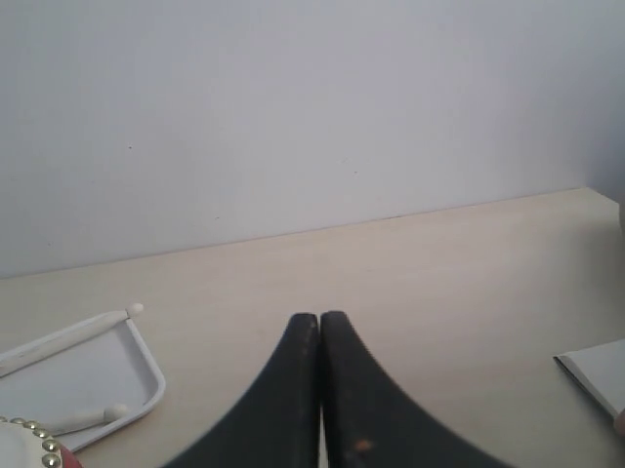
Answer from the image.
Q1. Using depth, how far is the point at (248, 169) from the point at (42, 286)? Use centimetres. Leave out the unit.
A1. 32.3

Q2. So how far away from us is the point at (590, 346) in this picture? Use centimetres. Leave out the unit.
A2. 42.4

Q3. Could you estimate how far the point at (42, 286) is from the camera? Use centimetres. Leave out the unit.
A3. 66.4

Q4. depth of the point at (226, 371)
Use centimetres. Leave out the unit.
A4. 44.6

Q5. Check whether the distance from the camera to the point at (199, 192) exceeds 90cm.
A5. no

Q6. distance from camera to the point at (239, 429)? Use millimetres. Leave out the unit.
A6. 70

